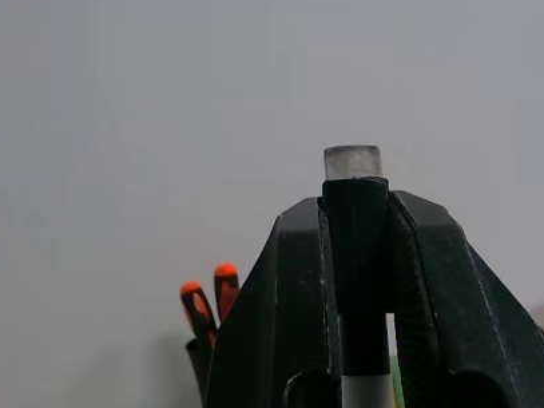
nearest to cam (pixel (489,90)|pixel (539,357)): pixel (539,357)
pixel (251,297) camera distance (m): 0.071
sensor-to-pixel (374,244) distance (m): 0.093
